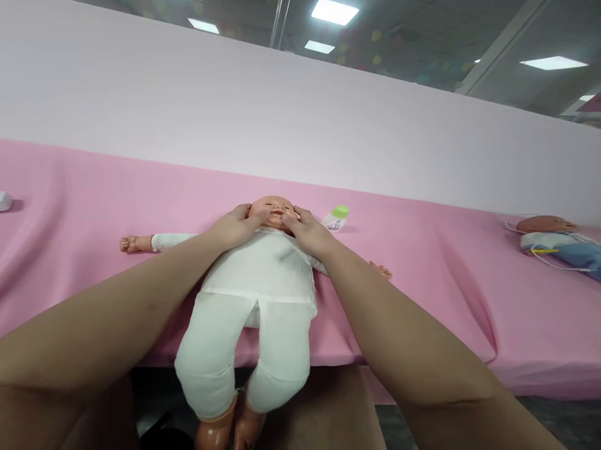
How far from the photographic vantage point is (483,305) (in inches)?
17.51

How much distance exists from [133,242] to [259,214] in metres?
0.231

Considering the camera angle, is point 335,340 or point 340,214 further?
point 340,214

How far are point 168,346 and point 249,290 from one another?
124mm

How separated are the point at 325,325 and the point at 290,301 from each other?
9.4cm

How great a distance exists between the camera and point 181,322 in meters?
0.225

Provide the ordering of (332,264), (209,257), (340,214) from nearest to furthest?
(209,257) → (332,264) → (340,214)

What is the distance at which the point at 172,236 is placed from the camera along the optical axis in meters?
0.320

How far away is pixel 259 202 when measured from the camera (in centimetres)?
41.5

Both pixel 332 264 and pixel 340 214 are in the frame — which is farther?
pixel 340 214

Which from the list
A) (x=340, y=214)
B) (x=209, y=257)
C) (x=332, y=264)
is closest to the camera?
(x=209, y=257)

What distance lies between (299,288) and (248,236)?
0.130m

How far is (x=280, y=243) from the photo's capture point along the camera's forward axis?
34.1cm

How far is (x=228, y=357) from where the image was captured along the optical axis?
201mm

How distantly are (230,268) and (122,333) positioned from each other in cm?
14.0

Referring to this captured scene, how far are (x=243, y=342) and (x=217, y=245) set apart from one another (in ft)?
0.557

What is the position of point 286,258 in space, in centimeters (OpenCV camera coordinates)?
(-2.5, 7.0, 31.7)

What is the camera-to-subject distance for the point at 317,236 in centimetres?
33.9

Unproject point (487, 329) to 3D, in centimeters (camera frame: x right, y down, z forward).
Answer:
(30.7, 23.4, 40.1)

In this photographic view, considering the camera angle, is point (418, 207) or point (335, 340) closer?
point (335, 340)

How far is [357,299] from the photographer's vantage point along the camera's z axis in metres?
0.298

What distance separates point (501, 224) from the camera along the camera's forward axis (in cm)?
103.2

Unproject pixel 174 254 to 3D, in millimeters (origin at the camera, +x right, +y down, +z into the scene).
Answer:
(-165, 52, 236)
